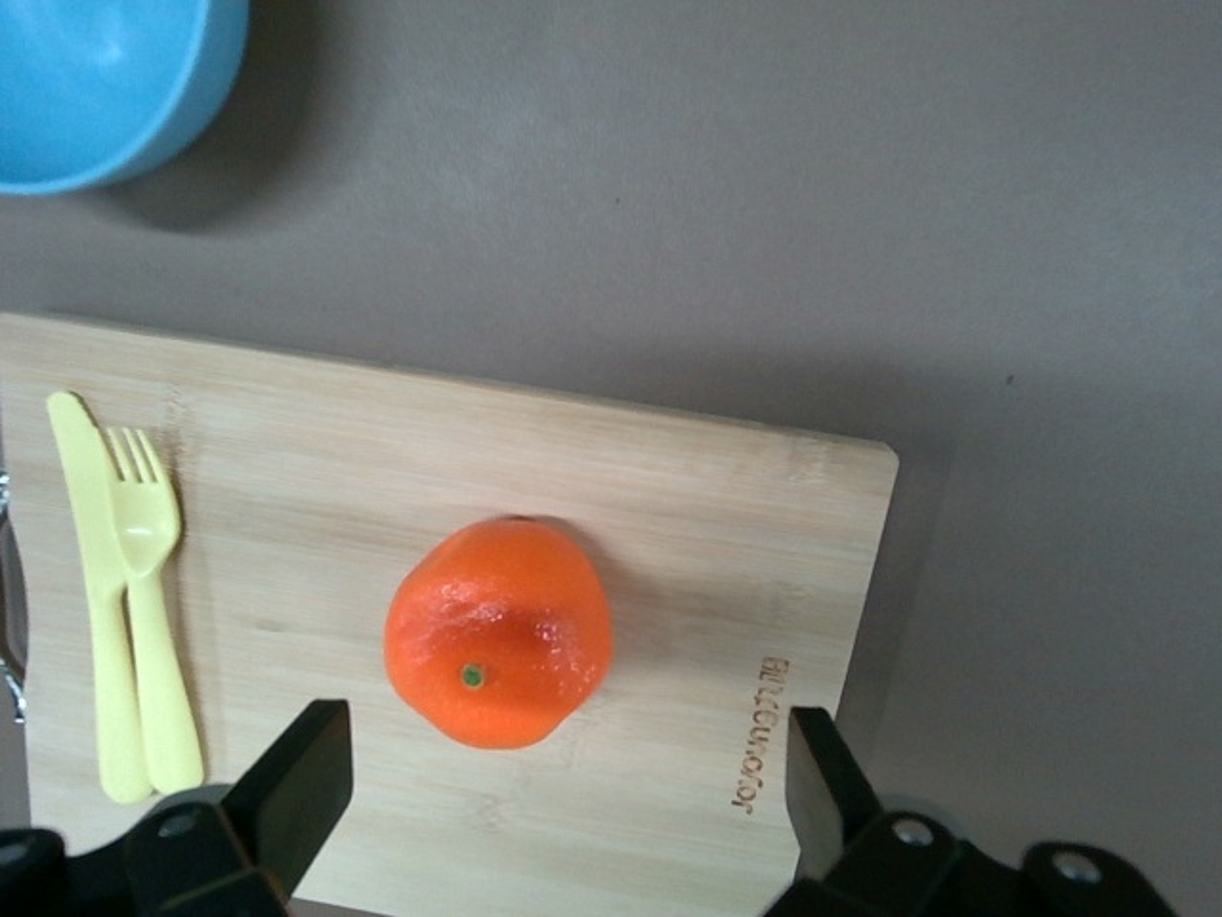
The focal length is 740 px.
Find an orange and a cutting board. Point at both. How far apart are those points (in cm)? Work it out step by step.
Orange: at (499, 625), depth ~ 22.8 cm
Cutting board: at (728, 533), depth ~ 26.8 cm
Offset across the image ~ 8.0 cm
Depth offset = 26.8 - 22.8 = 4.0 cm
Total distance = sqrt(offset across the image**2 + depth offset**2) = sqrt(8.0**2 + 4.0**2) = 8.9 cm
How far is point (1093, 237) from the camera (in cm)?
24.7
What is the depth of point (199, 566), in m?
0.287
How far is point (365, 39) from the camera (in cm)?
24.8
